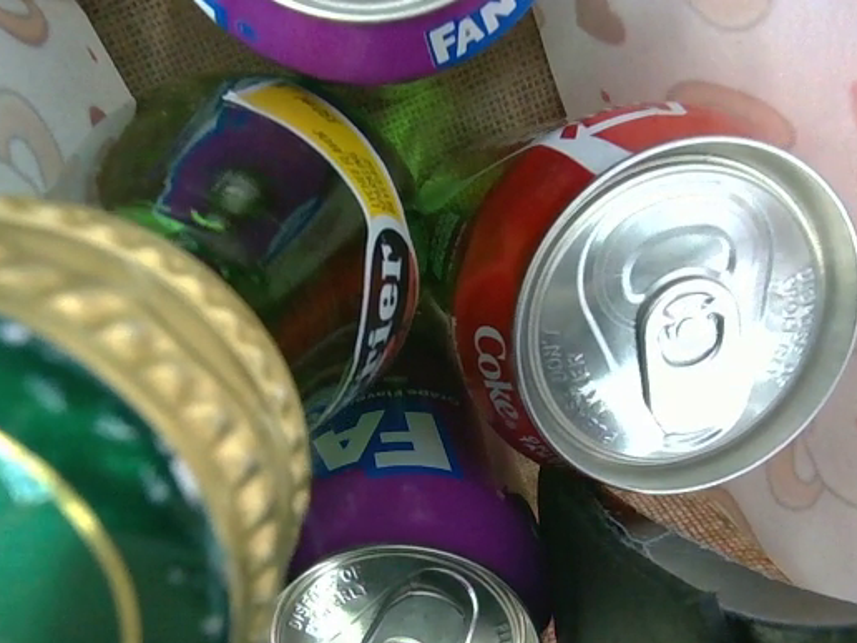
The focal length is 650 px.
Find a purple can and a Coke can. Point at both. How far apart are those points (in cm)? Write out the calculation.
Purple can: pixel (371, 42), depth ≈ 8.5 cm
Coke can: pixel (655, 281), depth ≈ 9.3 cm
Difference across the image ≈ 5.0 cm
Depth difference = 9.3 - 8.5 = 0.8 cm
Total distance = √(difference across the image² + depth difference²) = √(5.0² + 0.8²) = 5.1 cm
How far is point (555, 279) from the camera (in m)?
0.094
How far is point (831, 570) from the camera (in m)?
0.138
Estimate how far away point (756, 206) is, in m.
0.091
